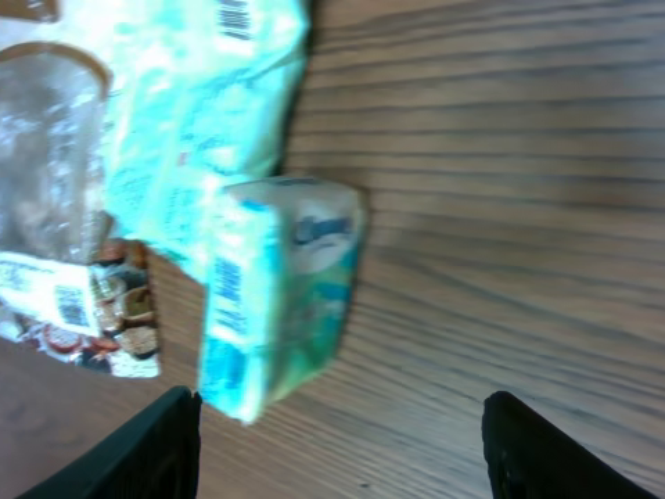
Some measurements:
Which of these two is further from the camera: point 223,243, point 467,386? point 467,386
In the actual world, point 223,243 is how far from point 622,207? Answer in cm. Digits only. 11.6
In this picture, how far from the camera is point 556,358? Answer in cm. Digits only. 14.4
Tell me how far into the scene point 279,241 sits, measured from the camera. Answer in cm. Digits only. 12.5
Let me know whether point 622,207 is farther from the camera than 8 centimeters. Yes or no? Yes.
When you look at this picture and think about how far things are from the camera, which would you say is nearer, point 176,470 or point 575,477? point 575,477
